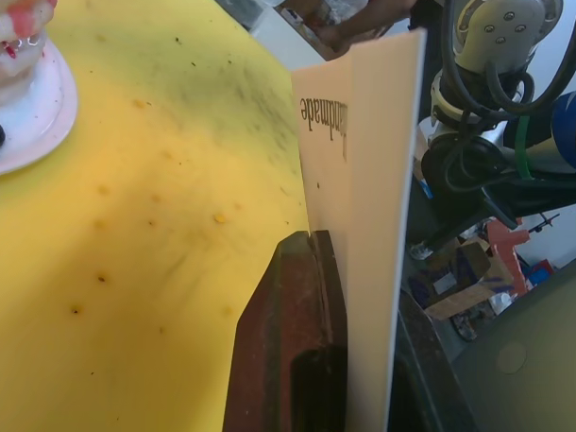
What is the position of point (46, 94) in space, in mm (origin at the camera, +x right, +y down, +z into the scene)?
(-103, -52, 156)

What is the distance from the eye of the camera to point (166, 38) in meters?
0.274

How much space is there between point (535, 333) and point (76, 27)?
1.021ft

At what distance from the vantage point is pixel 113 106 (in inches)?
7.71

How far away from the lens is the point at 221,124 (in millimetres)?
257

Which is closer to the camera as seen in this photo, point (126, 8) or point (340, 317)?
point (340, 317)

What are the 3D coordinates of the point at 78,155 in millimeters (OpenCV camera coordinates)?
(-93, -27, 164)

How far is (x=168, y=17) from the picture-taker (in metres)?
0.293

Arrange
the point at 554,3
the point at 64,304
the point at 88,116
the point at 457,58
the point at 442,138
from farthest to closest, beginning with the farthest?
1. the point at 442,138
2. the point at 457,58
3. the point at 554,3
4. the point at 88,116
5. the point at 64,304

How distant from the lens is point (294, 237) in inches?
3.49

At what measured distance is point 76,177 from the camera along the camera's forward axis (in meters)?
0.157

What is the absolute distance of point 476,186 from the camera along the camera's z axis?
32.6cm

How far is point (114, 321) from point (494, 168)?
31.2 cm

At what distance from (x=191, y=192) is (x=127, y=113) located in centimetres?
5.5

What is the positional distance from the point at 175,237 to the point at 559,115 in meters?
0.298

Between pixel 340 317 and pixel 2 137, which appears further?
pixel 2 137

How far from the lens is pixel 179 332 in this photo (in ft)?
0.481
